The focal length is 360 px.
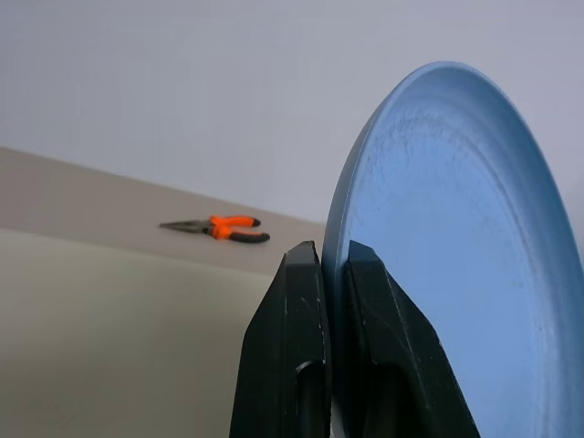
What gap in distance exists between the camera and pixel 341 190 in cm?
9.5

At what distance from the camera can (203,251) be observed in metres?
0.467

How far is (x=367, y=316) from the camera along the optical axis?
0.219 feet

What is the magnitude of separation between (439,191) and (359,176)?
0.274 feet

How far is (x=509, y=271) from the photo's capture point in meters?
0.197

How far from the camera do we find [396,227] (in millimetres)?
136

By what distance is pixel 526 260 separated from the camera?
0.209m

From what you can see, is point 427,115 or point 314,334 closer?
point 314,334

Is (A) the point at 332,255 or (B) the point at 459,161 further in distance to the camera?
(B) the point at 459,161

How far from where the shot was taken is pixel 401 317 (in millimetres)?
67

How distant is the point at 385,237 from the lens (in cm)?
13.1

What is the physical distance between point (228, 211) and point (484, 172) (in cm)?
45.6

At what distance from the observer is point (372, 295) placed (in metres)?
0.071

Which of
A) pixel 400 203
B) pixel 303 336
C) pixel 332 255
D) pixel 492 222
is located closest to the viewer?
pixel 303 336

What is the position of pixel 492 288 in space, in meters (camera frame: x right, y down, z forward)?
(0.102, 0.035, 0.183)

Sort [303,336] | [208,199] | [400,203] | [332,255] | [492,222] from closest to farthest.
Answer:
[303,336] → [332,255] → [400,203] → [492,222] → [208,199]

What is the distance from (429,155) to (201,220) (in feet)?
1.396

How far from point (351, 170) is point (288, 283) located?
0.124ft

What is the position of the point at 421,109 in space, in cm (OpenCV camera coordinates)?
(5.3, -4.6, 14.9)

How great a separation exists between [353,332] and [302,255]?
0.069 feet

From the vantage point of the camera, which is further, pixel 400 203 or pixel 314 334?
pixel 400 203

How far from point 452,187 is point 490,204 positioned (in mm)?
41

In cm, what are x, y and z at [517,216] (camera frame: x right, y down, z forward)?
(13.1, -0.2, 20.7)
